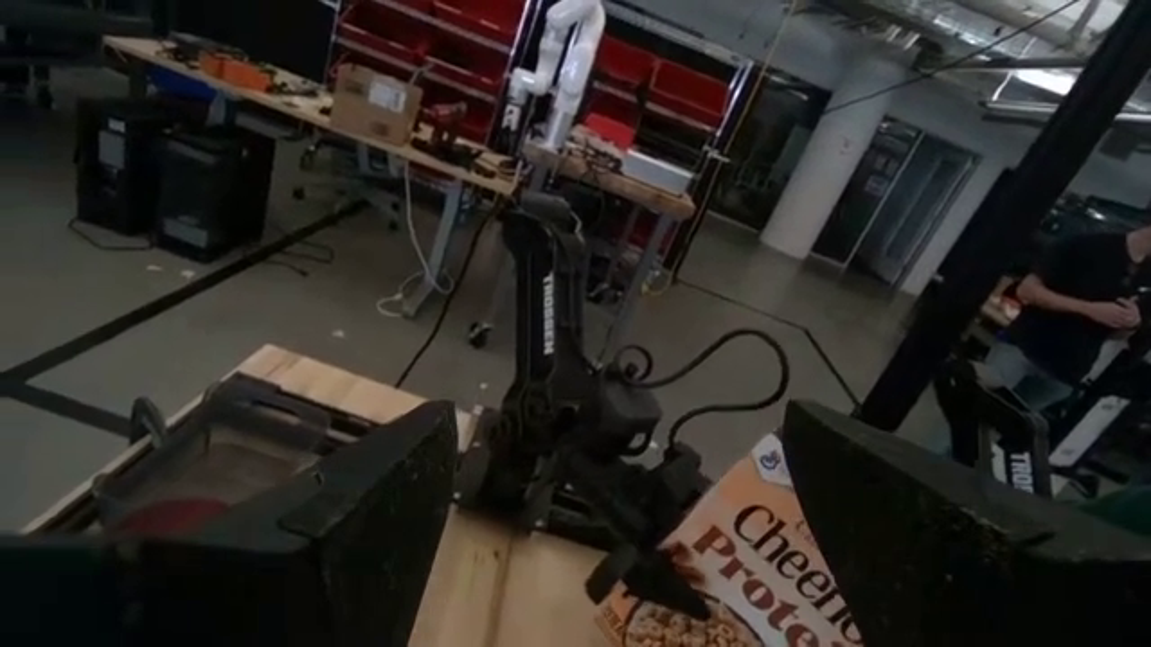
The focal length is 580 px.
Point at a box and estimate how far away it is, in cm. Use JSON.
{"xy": [378, 99], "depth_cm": 256.8}
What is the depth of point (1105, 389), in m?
3.005
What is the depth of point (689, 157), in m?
4.220
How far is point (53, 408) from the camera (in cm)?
171.5
